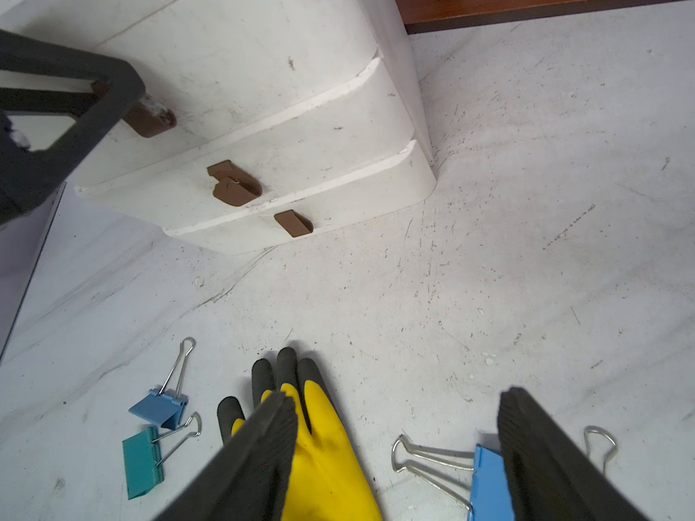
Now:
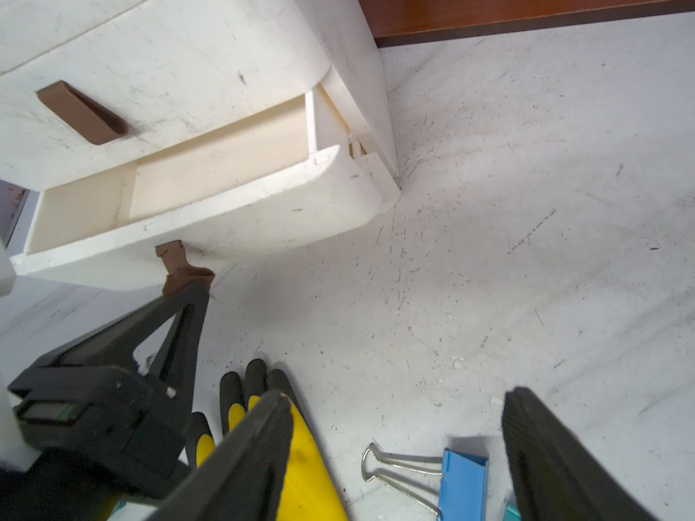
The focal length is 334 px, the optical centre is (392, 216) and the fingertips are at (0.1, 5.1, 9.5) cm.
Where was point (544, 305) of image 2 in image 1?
[582, 303]
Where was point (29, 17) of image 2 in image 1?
[89, 6]
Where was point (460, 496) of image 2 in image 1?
[491, 492]
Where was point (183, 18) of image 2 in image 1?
[239, 1]
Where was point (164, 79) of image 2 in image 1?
[215, 67]
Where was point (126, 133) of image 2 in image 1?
[174, 125]
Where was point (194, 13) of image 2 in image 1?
out of view
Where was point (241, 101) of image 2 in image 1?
[288, 88]
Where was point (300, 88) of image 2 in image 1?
[348, 73]
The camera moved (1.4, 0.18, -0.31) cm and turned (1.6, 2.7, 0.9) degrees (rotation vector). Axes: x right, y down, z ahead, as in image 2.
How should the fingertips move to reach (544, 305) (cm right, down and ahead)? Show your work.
In image 1: (582, 303)
Lens distortion: small
Corrected for the turn = (582, 303) rotated by (-1.6, -2.7, -0.9) degrees = (564, 308)
Disparity in x = 564 - 544 = 20 px
Pixels from centre = 564 - 392 = 172 px
Depth = (focal length * move right - pixels from centre * move ahead) / disparity = (334 * 1.4 - 172 * (-0.31)) / 20 = (467.6 - (-53.32)) / 20 = 520.92 / 20 = 26.0 cm
Right of the camera: about 12.0 cm
Down from the camera: about 6.5 cm
From the fingertips = (right, down, depth) - fingertips = (12.0, 6.5, 26.0) - (0.1, 5.1, 9.5) = (11.9, 1.4, 16.5) cm
Would closing now pinch that exact spot? no
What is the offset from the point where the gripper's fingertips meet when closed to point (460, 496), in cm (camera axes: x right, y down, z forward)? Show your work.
In image 1: (491, 492)
Lens distortion: small
Corrected for the turn = (491, 492) rotated by (-1.6, -2.7, -0.9) degrees = (481, 503)
Disparity in x = 481 - 460 = 21 px
Pixels from centre = 481 - 392 = 89 px
Depth = (focal length * move right - pixels from centre * move ahead) / disparity = (334 * 1.4 - 89 * (-0.31)) / 21 = (467.6 - (-27.59)) / 21 = 495.19 / 21 = 23.6 cm
Right of the camera: about 4.9 cm
Down from the camera: about 18.5 cm
From the fingertips = (right, down, depth) - fingertips = (4.9, 18.5, 23.6) - (0.1, 5.1, 9.5) = (4.8, 13.4, 14.1) cm
Would closing now pinch that exact spot? no
